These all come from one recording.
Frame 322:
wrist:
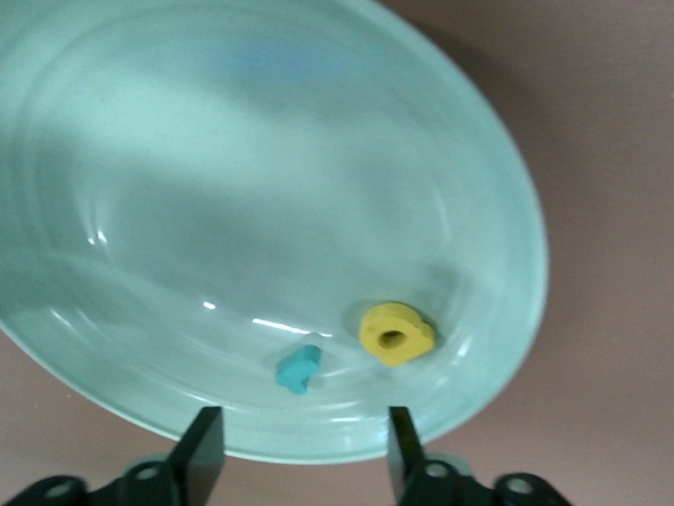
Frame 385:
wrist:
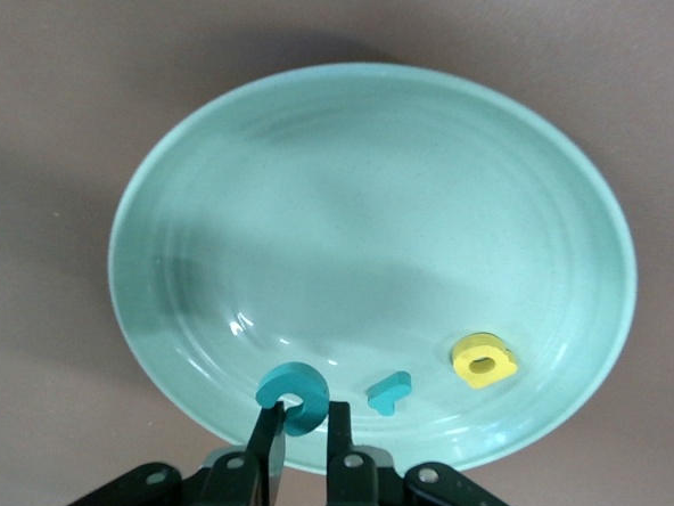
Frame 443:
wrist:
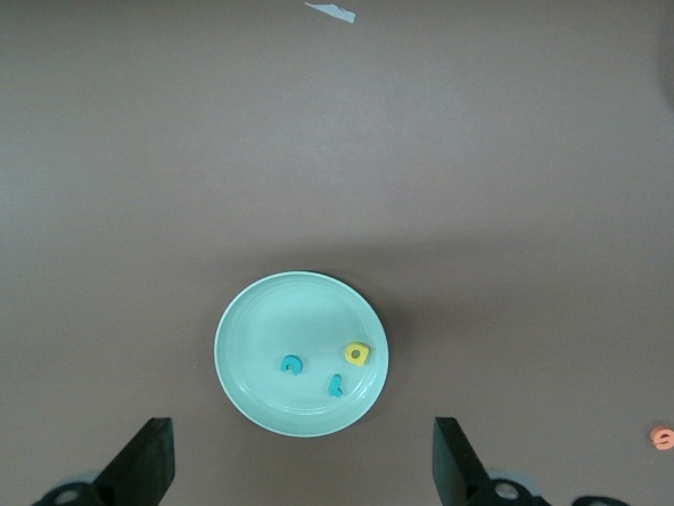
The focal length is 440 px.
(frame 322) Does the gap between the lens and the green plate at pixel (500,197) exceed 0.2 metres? No.
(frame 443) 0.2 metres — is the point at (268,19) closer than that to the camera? No.
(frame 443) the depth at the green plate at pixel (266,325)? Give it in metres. About 0.513 metres.
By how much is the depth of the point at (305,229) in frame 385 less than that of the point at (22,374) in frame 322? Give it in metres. 0.059 metres.
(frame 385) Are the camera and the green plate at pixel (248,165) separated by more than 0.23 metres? No.
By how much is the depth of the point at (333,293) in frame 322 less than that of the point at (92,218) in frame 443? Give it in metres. 0.339 metres.
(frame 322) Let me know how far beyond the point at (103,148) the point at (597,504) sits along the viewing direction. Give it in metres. About 0.093 metres.
